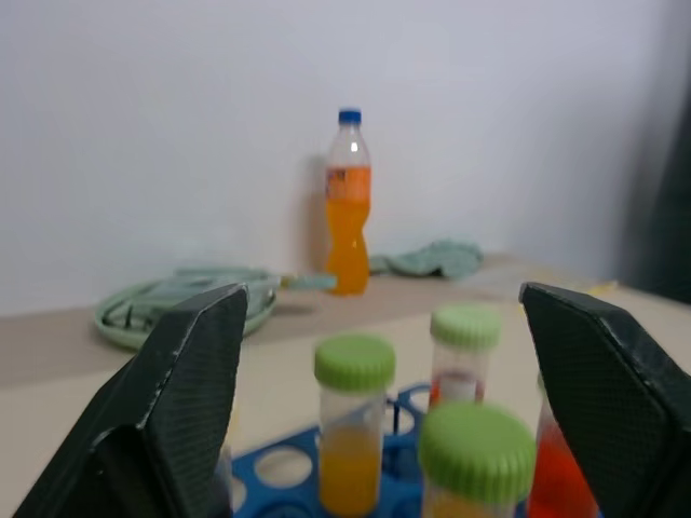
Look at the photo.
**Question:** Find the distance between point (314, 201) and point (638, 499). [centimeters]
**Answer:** Estimated: 59 centimeters.

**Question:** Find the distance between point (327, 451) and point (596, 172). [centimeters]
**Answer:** Estimated: 98 centimeters.

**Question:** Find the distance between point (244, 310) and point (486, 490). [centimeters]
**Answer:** Estimated: 8 centimeters.

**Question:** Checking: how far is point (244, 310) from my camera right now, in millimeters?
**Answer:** Point (244, 310) sits about 100 millimeters away.

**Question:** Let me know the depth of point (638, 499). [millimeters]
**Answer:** 64 millimeters, roughly.

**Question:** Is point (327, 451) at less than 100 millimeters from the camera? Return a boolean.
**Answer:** False

